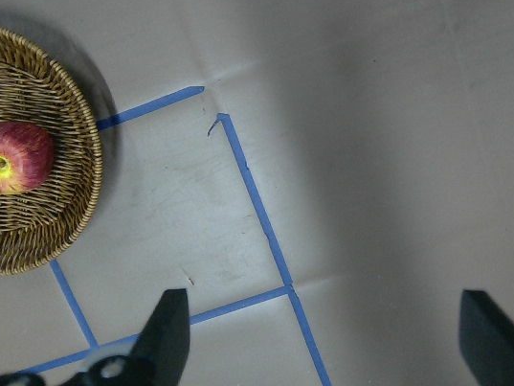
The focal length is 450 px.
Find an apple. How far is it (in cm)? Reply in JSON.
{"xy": [11, 151], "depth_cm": 39.2}
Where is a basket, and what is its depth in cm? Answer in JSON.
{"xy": [19, 232], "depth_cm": 47.4}
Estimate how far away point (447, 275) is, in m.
0.483
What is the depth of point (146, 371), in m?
0.101
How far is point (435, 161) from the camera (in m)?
0.456
